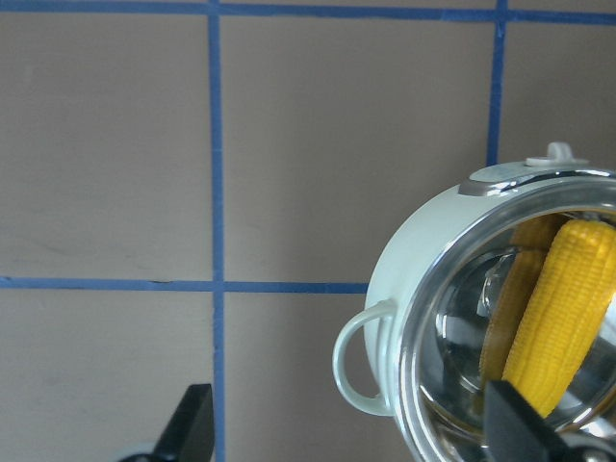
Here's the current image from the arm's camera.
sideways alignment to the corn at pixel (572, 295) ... 6.8 in right
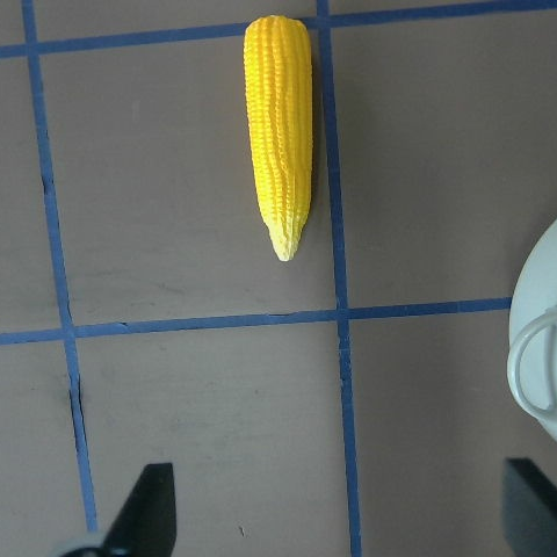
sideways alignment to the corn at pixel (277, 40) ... 0.9 in left
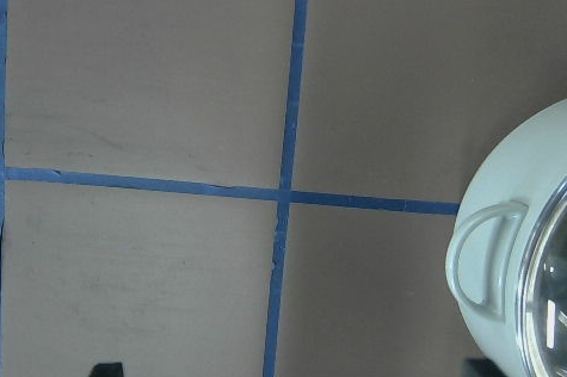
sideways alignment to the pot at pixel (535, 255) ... 5.9 in right
